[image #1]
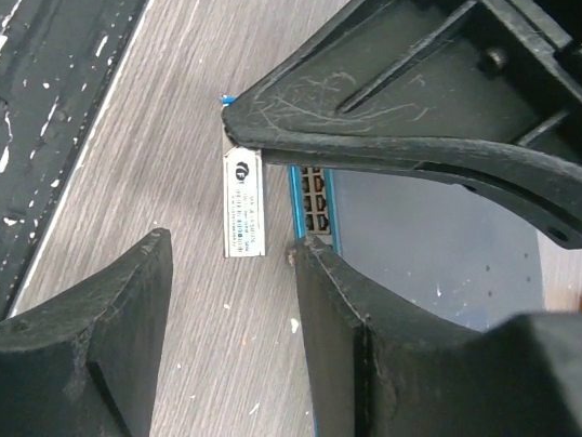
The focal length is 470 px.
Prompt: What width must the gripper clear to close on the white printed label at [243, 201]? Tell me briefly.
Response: About 0.5 inches, judging by the image.

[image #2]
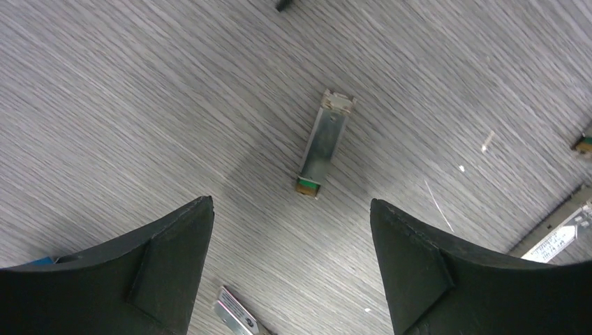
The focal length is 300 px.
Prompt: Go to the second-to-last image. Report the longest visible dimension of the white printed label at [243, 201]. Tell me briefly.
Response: 1.4 inches.

